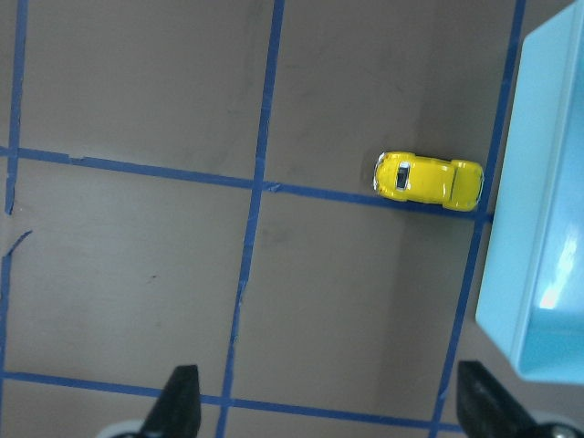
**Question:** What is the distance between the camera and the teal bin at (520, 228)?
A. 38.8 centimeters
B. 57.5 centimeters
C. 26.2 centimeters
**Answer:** A.

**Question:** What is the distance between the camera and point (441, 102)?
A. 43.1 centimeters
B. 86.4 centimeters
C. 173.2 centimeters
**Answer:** A.

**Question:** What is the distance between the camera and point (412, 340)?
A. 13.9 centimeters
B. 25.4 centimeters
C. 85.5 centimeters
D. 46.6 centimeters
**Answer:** D.

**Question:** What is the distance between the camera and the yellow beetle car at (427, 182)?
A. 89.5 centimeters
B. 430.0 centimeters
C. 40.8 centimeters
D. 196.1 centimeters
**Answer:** C.

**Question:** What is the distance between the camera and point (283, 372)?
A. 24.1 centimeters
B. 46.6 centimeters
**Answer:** B.

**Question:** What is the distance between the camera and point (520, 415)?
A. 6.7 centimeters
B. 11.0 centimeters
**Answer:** B.

